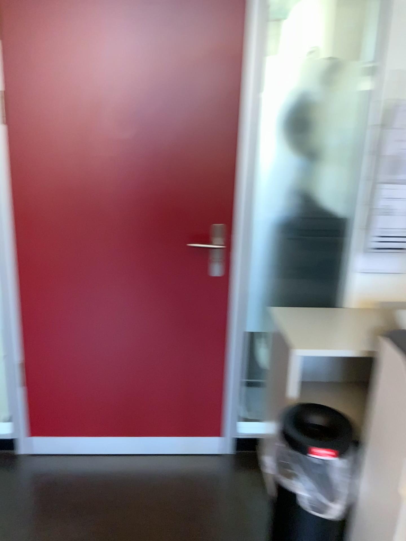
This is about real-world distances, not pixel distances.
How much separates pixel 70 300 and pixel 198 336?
0.59m

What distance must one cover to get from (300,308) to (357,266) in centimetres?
35

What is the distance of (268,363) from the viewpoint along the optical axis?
2.25 metres

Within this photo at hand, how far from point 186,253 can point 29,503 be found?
121 cm

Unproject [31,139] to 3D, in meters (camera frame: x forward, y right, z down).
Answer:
(1.79, -0.67, -0.49)

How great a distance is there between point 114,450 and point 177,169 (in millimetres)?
1362

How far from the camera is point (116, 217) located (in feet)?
6.15

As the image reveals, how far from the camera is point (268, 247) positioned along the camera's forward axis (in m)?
1.94

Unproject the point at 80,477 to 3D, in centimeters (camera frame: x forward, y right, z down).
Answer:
(201, -54, 94)

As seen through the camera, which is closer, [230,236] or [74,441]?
[230,236]

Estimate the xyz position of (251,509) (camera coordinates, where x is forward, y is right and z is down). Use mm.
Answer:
(1885, 206, 1019)

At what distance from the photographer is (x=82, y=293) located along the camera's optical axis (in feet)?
6.46

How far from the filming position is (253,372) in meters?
2.12

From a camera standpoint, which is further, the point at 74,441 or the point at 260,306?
the point at 74,441

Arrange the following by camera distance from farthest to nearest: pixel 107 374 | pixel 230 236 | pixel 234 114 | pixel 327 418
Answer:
pixel 107 374
pixel 230 236
pixel 234 114
pixel 327 418

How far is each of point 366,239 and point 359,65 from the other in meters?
0.71

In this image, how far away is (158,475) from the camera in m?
2.04

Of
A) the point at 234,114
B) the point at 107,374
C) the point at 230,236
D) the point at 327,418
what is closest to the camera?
the point at 327,418

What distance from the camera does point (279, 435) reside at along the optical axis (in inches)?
63.2

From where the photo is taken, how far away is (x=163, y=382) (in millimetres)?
2096

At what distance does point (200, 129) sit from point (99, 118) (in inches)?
15.6

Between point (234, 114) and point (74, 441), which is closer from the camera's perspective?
point (234, 114)

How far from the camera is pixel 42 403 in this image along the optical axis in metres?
2.12
